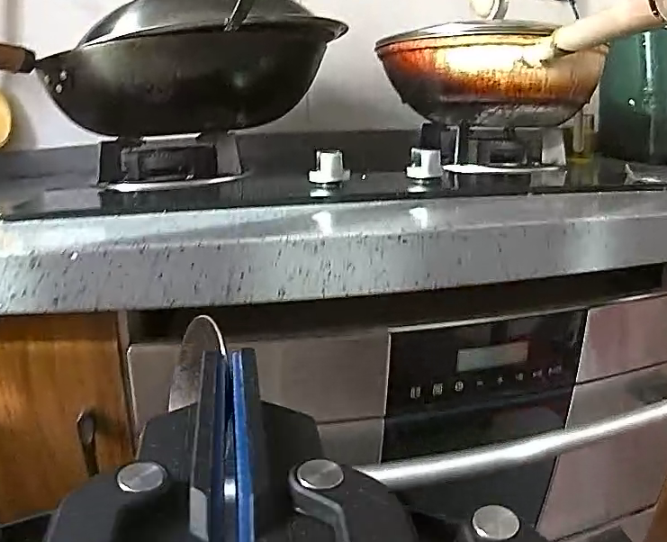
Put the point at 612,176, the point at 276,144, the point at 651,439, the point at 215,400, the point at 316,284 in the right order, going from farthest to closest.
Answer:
the point at 276,144 → the point at 612,176 → the point at 651,439 → the point at 316,284 → the point at 215,400

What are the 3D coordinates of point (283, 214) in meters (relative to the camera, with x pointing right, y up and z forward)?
(-0.039, 0.044, 0.432)

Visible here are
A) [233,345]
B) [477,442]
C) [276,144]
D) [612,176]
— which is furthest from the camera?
[276,144]

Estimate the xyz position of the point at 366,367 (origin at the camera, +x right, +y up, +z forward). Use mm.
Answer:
(27, -76, 433)

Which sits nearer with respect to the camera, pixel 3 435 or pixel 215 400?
pixel 215 400

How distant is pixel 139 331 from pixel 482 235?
0.870 ft

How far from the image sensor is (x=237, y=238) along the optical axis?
360 millimetres

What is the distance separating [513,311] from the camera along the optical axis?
18.16 inches

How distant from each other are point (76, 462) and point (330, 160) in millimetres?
355

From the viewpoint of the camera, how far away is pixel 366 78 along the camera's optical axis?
0.941 metres

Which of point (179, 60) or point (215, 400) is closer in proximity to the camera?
point (215, 400)

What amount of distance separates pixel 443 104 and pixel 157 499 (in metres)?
0.638

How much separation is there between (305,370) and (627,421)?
31.8 cm

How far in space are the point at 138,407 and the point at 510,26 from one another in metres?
0.536

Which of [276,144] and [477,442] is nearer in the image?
[477,442]

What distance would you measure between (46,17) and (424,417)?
2.812 ft

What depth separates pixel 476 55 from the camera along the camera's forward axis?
22.70 inches

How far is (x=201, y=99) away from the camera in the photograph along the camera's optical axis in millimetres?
525

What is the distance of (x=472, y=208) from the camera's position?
447 millimetres

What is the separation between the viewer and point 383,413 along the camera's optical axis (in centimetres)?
44.8

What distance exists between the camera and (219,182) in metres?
0.582

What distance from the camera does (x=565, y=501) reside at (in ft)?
1.759

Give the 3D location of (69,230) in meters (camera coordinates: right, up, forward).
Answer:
(-0.199, 0.030, 0.385)
